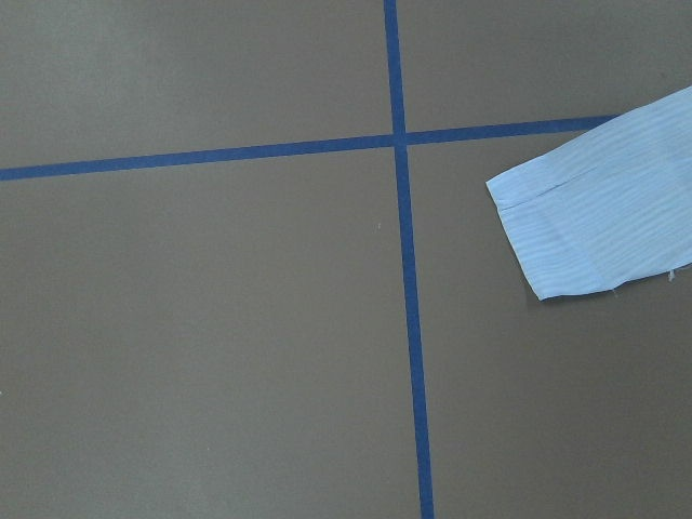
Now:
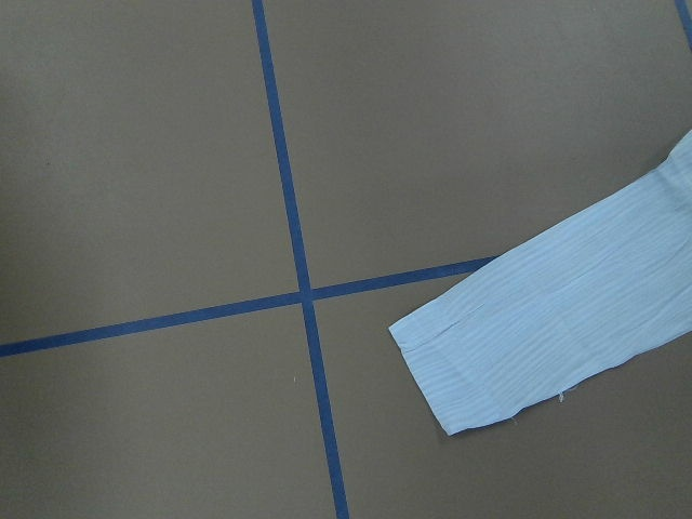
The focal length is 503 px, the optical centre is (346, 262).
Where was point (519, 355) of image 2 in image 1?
[630, 224]
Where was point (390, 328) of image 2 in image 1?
[488, 182]
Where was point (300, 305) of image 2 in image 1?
[392, 148]
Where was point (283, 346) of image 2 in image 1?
[371, 189]
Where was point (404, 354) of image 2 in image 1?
[500, 211]
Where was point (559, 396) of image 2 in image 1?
[669, 273]
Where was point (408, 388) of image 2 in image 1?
[500, 247]
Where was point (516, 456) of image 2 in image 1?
[610, 331]
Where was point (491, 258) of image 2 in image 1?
[612, 117]
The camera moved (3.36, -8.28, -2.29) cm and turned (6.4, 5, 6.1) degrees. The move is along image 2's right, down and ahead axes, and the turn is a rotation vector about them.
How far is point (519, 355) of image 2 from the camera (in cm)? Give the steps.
Same point in image 1: (630, 224)
Lens distortion: small
Corrected for the turn = (630, 224) rotated by (-6.4, -5, -6.1) degrees = (571, 254)
Shift in y = 254 − 355 = -101 px
Pixels from centre = 254 − 262 = -8 px
Depth = (focal length × move down − pixels from centre × move ahead) ÷ shift = (503 × (-8.28) − (-8) × (-2.29)) ÷ (-101) = (-4164.84 − 18.32) ÷ (-101) = -4183.16 ÷ (-101) = 41.4 cm
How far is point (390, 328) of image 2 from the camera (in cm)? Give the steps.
Same point in image 1: (488, 182)
Lens distortion: small
Corrected for the turn = (488, 182) rotated by (-6.4, -5, -6.1) degrees = (434, 228)
Shift in y = 228 − 328 = -100 px
Pixels from centre = 228 − 262 = -34 px
Depth = (focal length × move down − pixels from centre × move ahead) ÷ shift = (503 × (-8.28) − (-34) × (-2.29)) ÷ (-100) = (-4164.84 − 77.86) ÷ (-100) = -4242.7 ÷ (-100) = 42.4 cm
